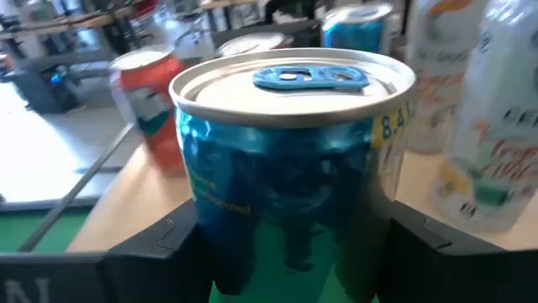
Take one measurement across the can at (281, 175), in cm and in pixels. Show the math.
True span ≈ 5.2 cm
Opposite edges: (188, 175), (398, 175)
Span in pixels = 398 - 188 = 210 px
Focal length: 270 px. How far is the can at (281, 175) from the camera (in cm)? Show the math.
Distance = focal length · true span / span in pixels = 270 · 5.2 / 210 = 6.7 cm
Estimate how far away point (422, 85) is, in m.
0.236
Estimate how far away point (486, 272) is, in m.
0.046
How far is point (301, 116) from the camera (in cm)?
5.1
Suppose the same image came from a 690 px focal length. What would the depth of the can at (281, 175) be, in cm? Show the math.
Distance = focal length · true span / span in pixels = 690 · 5.2 / 210 = 17.1 cm
